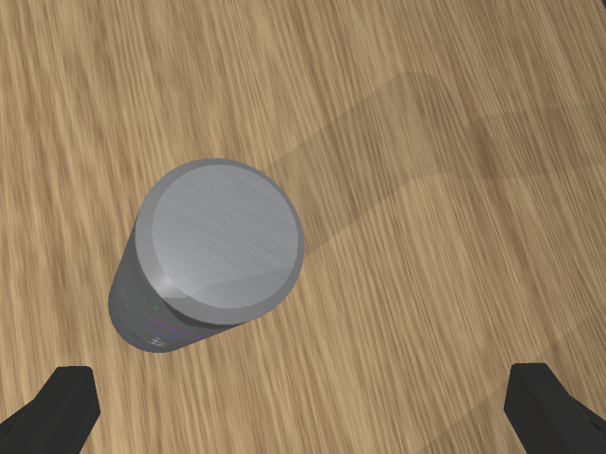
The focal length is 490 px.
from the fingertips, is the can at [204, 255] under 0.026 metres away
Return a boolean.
false
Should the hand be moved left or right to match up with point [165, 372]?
left
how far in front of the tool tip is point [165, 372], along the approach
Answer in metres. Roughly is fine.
0.12
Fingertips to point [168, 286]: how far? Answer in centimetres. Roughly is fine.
5
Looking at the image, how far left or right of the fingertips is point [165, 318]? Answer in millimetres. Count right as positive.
-43
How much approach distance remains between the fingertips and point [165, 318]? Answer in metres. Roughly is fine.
0.04
